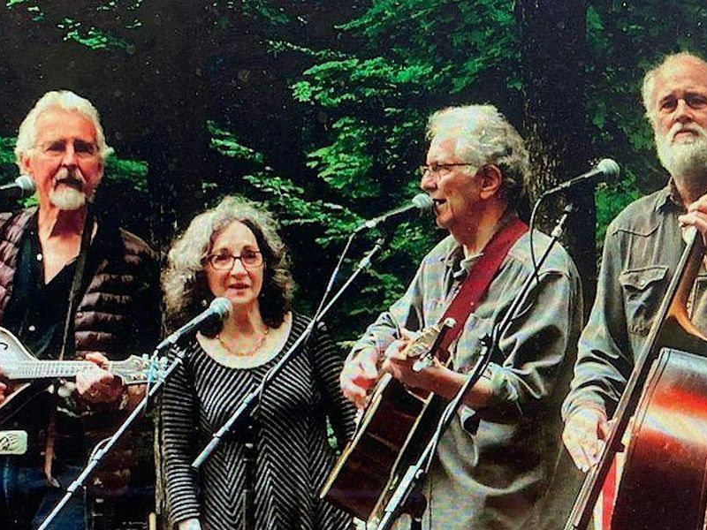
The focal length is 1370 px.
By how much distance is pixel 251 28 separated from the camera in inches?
240

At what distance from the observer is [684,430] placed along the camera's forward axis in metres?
5.25

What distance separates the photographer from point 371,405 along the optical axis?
566 cm

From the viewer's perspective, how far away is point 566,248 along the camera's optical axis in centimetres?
570

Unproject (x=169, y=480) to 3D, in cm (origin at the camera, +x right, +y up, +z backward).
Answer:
(-77, -90, -575)

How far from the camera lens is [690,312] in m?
5.53

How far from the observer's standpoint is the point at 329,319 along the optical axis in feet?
19.0

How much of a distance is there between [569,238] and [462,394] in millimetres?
851

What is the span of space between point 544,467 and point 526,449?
0.11m

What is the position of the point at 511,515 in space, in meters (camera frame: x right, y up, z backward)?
(0.64, -1.01, -5.53)

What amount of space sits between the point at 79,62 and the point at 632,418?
9.28 feet

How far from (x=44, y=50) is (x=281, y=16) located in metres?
1.06

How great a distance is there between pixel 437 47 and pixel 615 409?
176 centimetres

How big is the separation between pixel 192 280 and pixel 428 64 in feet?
4.56

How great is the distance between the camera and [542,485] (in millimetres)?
5552

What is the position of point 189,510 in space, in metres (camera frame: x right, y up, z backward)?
(-0.68, -1.01, -5.68)

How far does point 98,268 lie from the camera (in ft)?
19.4

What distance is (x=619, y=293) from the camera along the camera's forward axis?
18.6ft
